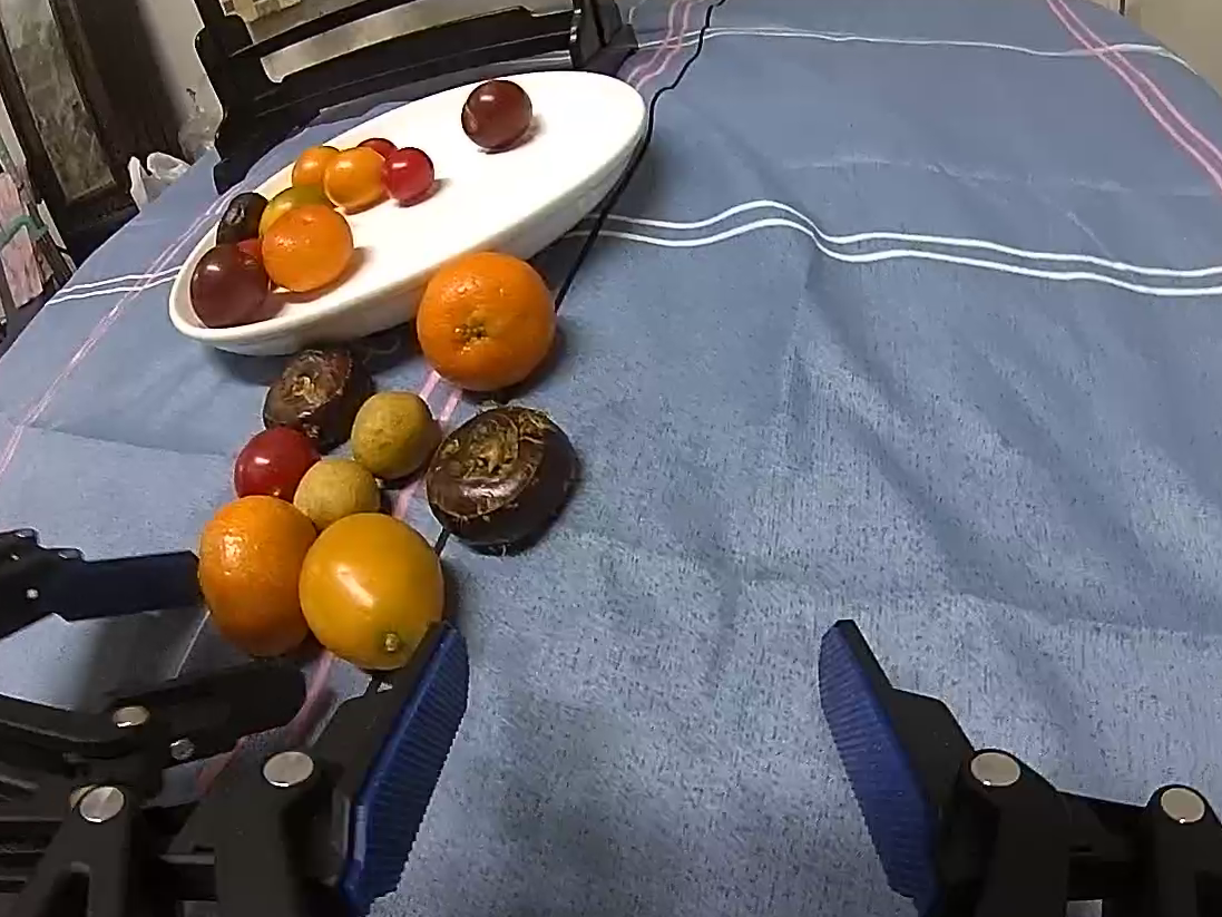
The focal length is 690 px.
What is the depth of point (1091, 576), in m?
0.139
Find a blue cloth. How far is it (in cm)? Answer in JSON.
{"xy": [954, 331], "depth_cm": 20.5}
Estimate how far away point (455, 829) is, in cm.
13.1
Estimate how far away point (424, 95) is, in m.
0.495
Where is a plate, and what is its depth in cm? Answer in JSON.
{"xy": [465, 215], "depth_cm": 30.9}
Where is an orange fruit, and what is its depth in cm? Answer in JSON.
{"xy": [484, 321], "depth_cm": 20.3}
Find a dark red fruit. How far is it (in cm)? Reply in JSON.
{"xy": [496, 115], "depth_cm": 33.8}
